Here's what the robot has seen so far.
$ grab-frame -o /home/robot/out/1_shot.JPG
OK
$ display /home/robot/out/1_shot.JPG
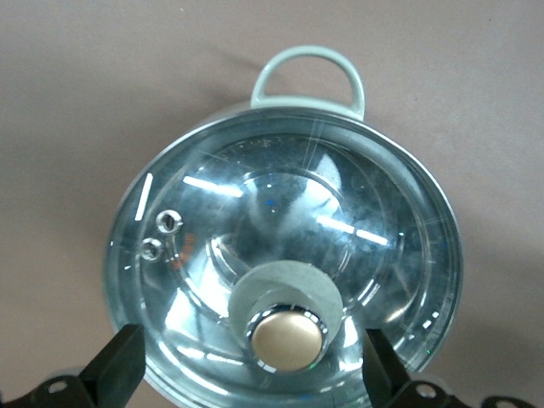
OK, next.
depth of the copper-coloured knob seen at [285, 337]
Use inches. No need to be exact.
Around 8 in
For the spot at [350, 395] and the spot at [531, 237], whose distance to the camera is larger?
The spot at [531, 237]
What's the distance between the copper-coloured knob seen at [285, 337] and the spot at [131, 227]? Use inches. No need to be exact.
Around 5 in
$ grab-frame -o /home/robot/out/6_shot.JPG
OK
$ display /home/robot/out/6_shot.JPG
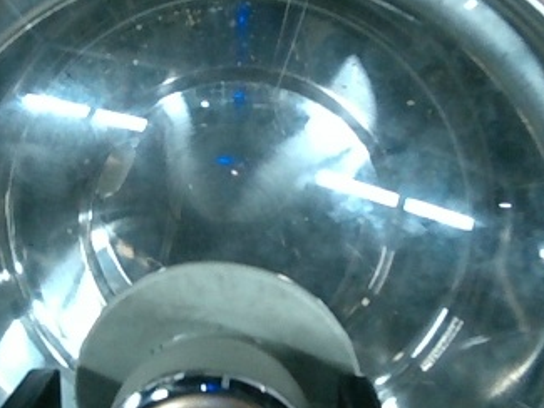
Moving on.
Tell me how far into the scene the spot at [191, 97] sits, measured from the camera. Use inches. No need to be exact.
Around 7 in
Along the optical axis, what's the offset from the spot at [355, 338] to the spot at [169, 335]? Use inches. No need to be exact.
Around -2 in
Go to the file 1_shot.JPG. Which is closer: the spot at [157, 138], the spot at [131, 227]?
The spot at [131, 227]
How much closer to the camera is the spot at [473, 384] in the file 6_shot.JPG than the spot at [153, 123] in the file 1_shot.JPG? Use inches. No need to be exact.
6 in
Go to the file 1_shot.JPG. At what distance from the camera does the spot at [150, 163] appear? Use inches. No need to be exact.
Around 9 in
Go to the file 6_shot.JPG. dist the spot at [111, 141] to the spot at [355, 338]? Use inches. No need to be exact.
Around 4 in
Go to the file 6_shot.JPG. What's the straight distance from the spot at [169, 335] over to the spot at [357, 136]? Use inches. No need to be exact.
Around 3 in
